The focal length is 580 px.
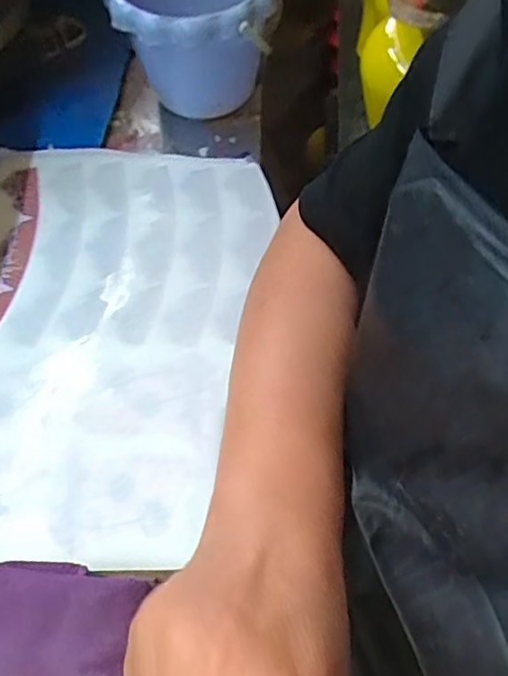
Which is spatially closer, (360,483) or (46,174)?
(360,483)

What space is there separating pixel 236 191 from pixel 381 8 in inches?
10.06

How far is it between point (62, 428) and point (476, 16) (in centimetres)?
36.3

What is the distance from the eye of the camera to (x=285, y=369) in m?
0.300

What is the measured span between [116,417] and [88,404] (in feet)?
0.085

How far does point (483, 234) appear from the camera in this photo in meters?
0.209

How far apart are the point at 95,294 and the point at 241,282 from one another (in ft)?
0.419

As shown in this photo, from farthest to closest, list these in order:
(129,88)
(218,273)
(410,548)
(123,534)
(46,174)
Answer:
1. (129,88)
2. (46,174)
3. (218,273)
4. (123,534)
5. (410,548)

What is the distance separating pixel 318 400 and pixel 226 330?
0.715 feet

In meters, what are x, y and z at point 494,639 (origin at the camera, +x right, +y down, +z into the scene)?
(0.096, 0.120, 0.217)

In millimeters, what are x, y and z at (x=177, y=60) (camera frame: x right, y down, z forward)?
(-67, -242, 547)

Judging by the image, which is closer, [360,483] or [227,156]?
[360,483]

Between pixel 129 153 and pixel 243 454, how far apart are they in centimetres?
43.5

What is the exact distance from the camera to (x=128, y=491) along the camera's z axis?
1.340 ft

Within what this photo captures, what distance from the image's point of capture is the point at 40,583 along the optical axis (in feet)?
1.041

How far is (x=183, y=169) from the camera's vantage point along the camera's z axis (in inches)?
23.82

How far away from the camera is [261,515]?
0.791ft

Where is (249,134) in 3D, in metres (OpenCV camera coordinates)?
(-0.004, -0.207, 0.629)

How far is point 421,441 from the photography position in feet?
0.804

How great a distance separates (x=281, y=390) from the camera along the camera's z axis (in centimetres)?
29.1

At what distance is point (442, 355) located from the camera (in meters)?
0.229

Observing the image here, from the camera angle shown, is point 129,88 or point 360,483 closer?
point 360,483

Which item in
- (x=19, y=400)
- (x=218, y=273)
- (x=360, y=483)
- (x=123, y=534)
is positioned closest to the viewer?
(x=360, y=483)
